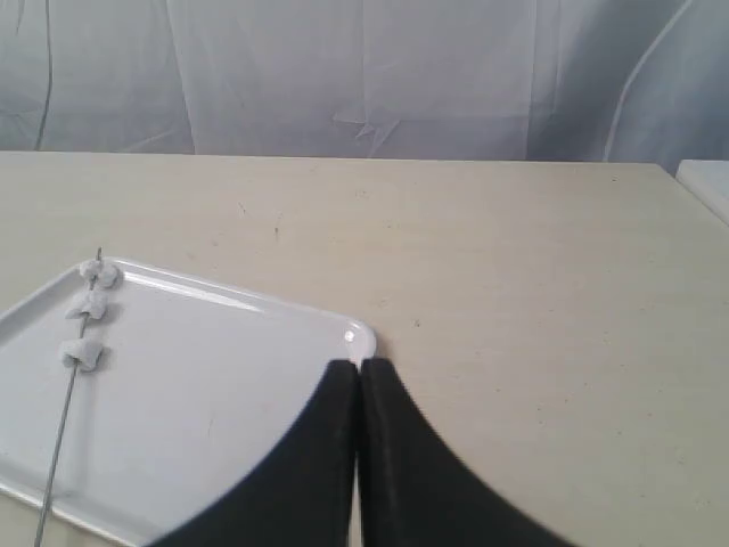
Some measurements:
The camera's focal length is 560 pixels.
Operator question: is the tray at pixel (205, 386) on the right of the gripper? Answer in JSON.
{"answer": false}

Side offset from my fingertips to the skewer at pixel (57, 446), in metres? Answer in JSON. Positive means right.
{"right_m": -0.168}

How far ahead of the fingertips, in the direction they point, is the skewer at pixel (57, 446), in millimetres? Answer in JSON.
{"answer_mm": 159}

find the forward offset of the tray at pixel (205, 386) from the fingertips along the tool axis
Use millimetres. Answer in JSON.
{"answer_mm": 203}

